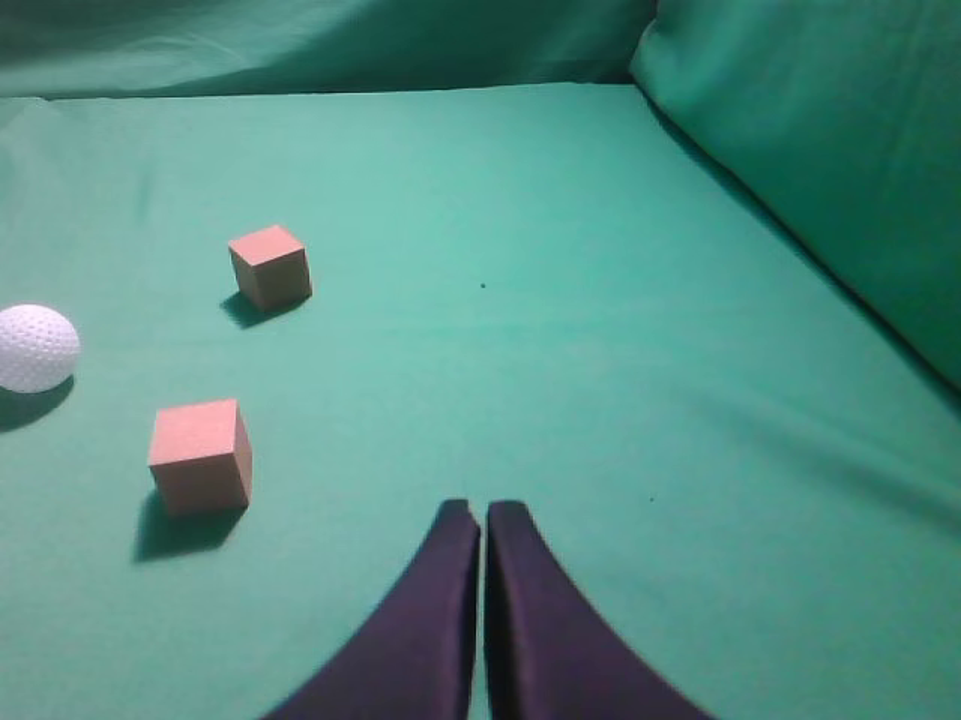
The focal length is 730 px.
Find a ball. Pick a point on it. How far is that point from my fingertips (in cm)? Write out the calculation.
Where the fingertips would meet: at (476, 487), depth ≈ 12.1 cm
Ball: at (33, 345), depth ≈ 31.9 cm
Forward = object depth - fingertip depth = 31.9 - 12.1 = 19.8 cm
Right of the fingertips ≈ -19.2 cm
Down from the fingertips ≈ -2.0 cm
Distance = sqrt(forward^2 + right^2 + down^2) = sqrt(19.8^2 + (-19.2)^2 + (-2.0)^2) = 27.7 cm
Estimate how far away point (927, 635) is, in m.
0.23
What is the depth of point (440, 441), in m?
0.31
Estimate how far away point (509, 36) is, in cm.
65.6
